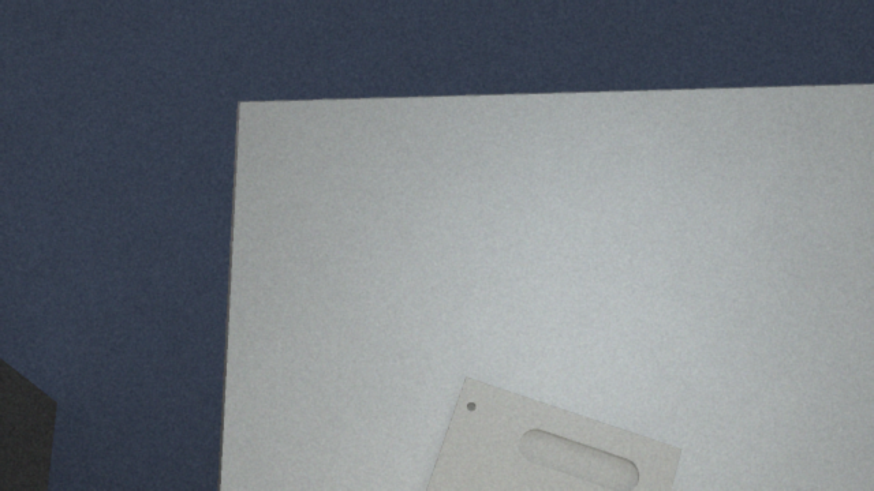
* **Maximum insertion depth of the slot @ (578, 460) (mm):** 5
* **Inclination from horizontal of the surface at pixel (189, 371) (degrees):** 0
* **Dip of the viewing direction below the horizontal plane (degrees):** 67
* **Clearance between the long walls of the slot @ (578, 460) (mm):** 18
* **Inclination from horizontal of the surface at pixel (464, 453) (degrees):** 0
